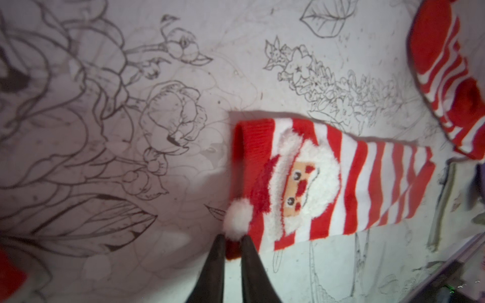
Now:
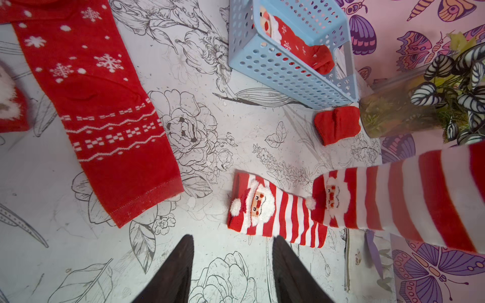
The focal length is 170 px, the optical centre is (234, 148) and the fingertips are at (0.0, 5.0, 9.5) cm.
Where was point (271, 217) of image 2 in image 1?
[330, 205]
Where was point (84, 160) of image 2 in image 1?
out of view
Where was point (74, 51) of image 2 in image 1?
out of view
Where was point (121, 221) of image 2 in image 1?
out of view
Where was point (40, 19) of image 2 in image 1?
out of view
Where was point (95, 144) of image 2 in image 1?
out of view
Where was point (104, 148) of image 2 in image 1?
out of view
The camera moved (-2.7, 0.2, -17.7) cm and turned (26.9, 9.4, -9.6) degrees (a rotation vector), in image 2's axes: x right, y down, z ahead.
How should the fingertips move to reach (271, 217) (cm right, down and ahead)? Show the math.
Match in image 1: (330, 205)
Lens distortion: small
With the camera's turn undone = (330, 205) rotated by (-26.9, -9.4, 9.6) degrees = (301, 329)
Parallax in y = 329 - 217 = 112 px
Pixels from centre = 329 - 148 = 181 px
Depth = (focal length * move down - pixels from centre * move ahead) / parallax = (170 * 0.2 - 181 * (-17.7)) / 112 = (34 - (-3203.7)) / 112 = 3237.7 / 112 = 28.9 cm
Right of the camera: about 6.4 cm
Down from the camera: about 11.0 cm
From the fingertips = (right, down, depth) - fingertips = (6.4, 11.0, 28.9) - (0.0, 5.0, 9.5) = (6.4, 6.0, 19.4) cm
Between the fingers? no
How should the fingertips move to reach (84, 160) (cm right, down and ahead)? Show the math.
Match in image 1: out of view, so can't triangulate
Depth by eye: about 15.6 cm
Right of the camera = (x - centre x) * depth / focal length = (84 - 234) * 15.6 / 170 = -13.8 cm
Down from the camera = (y - centre y) * depth / focal length = (160 - 148) * 15.6 / 170 = 1.1 cm
From the fingertips = (right, down, depth) - fingertips = (-13.8, 1.1, 15.6) - (0.0, 5.0, 9.5) = (-13.8, -3.9, 6.1) cm
Between the fingers? no
